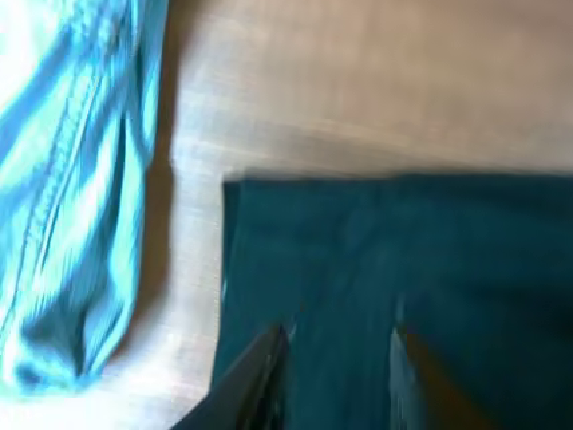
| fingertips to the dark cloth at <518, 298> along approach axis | 12.1 cm |
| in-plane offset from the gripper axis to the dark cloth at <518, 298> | right by 9.9 cm, then down by 8.9 cm |
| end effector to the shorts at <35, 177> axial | 9.8 cm |
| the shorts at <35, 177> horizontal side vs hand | left |
